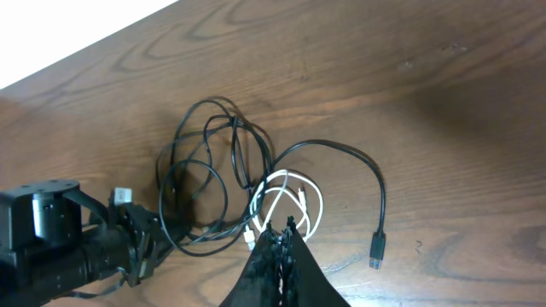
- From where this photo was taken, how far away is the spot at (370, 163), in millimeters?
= 365
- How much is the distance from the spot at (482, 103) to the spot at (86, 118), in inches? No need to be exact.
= 29
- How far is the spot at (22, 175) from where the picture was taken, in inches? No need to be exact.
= 26
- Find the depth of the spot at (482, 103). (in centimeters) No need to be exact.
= 33
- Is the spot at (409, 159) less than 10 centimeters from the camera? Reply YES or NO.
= NO
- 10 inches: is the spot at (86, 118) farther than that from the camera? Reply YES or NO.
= YES
